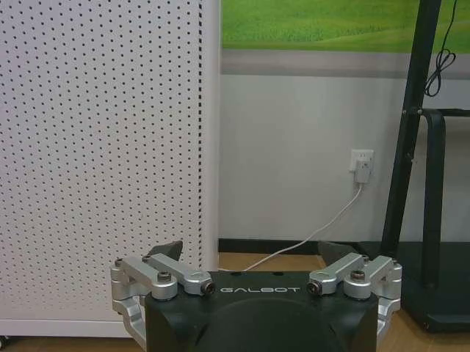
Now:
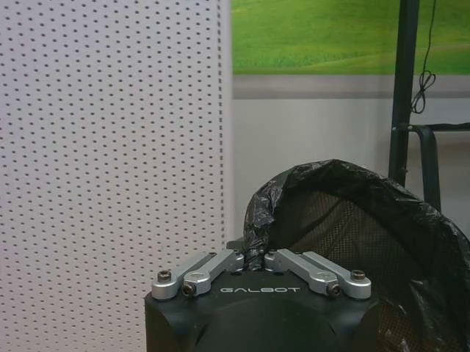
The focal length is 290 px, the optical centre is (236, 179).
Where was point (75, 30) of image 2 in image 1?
[60, 3]
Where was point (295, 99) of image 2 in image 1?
[303, 76]
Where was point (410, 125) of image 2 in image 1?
[421, 109]
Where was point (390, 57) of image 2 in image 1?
[411, 33]
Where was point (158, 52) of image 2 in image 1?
[140, 26]
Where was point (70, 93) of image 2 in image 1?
[57, 66]
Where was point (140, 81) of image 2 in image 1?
[122, 55]
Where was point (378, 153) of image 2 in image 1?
[388, 137]
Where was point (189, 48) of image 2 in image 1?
[169, 22]
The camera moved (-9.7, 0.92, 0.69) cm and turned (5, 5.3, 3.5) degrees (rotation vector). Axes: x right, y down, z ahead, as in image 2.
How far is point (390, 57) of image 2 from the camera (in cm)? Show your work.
Same point in image 1: (411, 33)
Lens distortion: small
With the camera's turn undone = (411, 33) rotated by (-5, -5.3, -3.5) degrees = (363, 61)
Disparity in x = 363 - 390 = -27 px
Pixels from centre = 363 - 236 = 127 px
Depth = (focal length × move right - pixels from centre × move ahead) / disparity = (290 × (-9.7) - 127 × 0.69) / (-27) = (-2813 - 87.63) / (-27) = -2900.63 / (-27) = 107.4 cm
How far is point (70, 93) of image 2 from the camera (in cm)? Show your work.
Same point in image 1: (57, 66)
Lens distortion: small
With the camera's turn undone = (57, 66) rotated by (-5, -5.3, -3.5) degrees = (17, 100)
Disparity in x = 17 - 70 = -53 px
Pixels from centre = 17 - 236 = -219 px
Depth = (focal length × move right - pixels from centre × move ahead) / disparity = (290 × (-9.7) - (-219) × 0.69) / (-53) = (-2813 - (-151.11)) / (-53) = -2661.89 / (-53) = 50.2 cm
